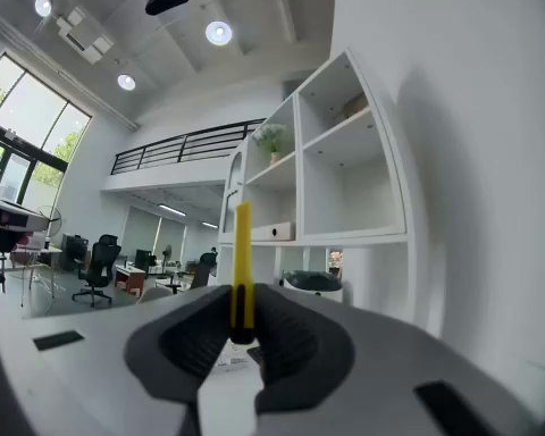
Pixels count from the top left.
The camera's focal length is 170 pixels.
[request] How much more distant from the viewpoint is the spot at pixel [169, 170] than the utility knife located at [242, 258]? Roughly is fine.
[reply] 288 centimetres
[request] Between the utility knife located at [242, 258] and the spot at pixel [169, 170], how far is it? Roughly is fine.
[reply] 366 centimetres
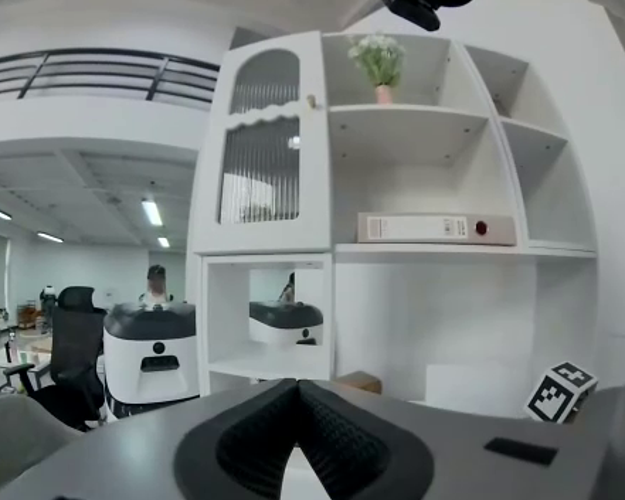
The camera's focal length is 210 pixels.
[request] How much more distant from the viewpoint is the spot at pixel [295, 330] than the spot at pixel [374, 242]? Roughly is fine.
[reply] 76 centimetres
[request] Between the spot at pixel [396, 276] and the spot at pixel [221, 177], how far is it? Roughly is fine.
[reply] 97 centimetres
